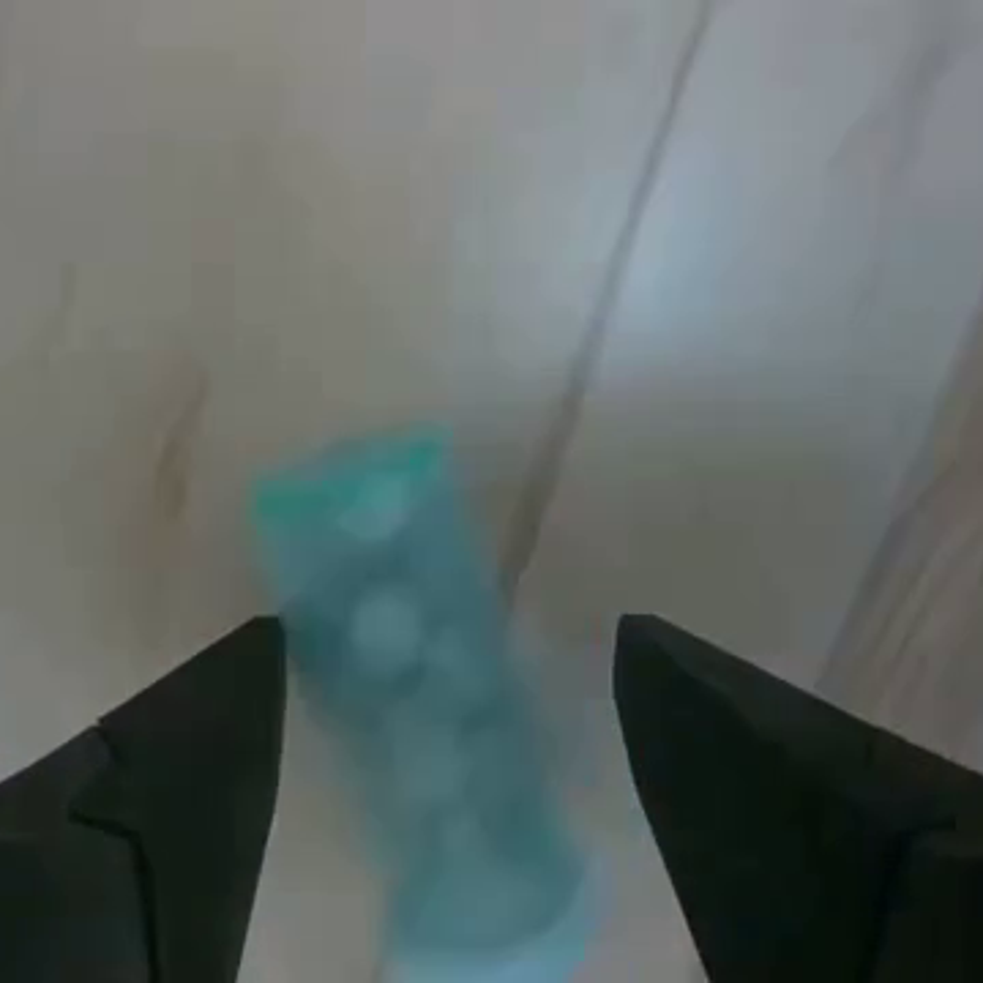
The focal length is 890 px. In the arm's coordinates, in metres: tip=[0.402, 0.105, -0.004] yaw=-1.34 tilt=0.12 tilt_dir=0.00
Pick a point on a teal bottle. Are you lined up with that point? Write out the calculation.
Teal bottle: pixel (408, 692)
Where the gripper would land: (450, 634)
Gap right in the picture ≈ -0.005 m
Gap up in the picture ≈ -0.008 m
Picture right, in the arm's axes = (cos(yaw), sin(yaw)) = (cos(-1.34), sin(-1.34)) = (0.229, -0.973)
Picture up, in the arm's axes = (-sin(yaw), cos(yaw)) = (0.973, 0.229)
Move = gap right × picture right + gap up × picture up = -0.005 × (0.229, -0.973) + (-0.008) × (0.973, 0.229) = (-0.009, 0.003) m
Goal = tip + move = (0.402, 0.105) + (-0.009, 0.003) = (0.393, 0.108) m
Distance to move = √((-0.009)² + 0.003²) = 0.009 m
Lined up (within 0.02 m)? 0.009 < 0.02, so yes
